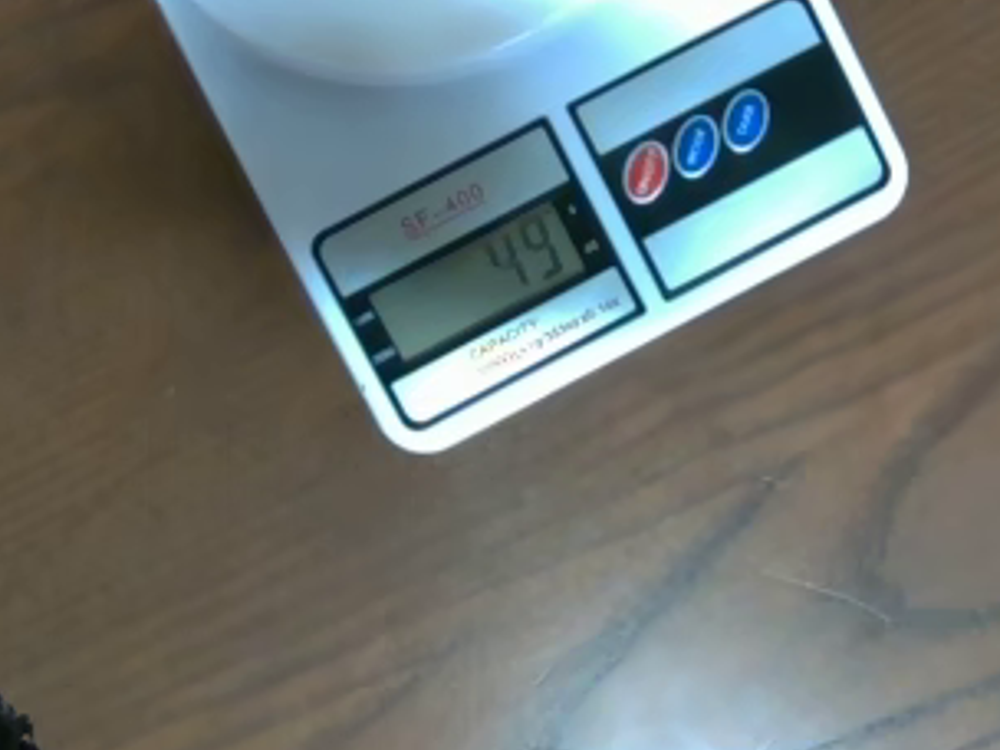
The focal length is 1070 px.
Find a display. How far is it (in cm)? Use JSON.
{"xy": [518, 264], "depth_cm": 27.0}
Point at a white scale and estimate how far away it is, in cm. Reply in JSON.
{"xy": [547, 106], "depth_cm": 26.9}
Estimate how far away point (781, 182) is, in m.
0.27
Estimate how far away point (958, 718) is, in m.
0.28
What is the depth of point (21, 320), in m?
0.29
